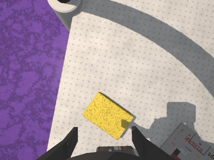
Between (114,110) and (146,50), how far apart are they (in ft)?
0.606

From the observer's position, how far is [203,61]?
0.306 meters

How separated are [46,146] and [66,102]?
1239mm

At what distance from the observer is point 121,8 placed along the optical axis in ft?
0.989

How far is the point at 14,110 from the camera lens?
1.176 meters

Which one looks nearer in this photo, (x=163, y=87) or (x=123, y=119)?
(x=123, y=119)

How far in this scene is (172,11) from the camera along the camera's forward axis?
1.001ft

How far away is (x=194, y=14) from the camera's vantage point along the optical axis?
306 mm

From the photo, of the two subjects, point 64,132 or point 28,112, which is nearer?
point 64,132

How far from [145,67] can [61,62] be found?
3.574 feet

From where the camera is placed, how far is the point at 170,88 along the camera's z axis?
0.996 feet

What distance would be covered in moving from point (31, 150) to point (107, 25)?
59.72 inches

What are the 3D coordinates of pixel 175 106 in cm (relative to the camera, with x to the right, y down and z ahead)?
(19.2, 7.4, 30.4)

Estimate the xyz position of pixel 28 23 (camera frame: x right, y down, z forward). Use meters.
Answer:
(-0.861, -0.627, 1.185)

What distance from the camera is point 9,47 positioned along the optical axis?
1178 millimetres

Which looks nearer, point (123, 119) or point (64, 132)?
point (123, 119)

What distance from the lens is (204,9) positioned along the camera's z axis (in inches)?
12.10
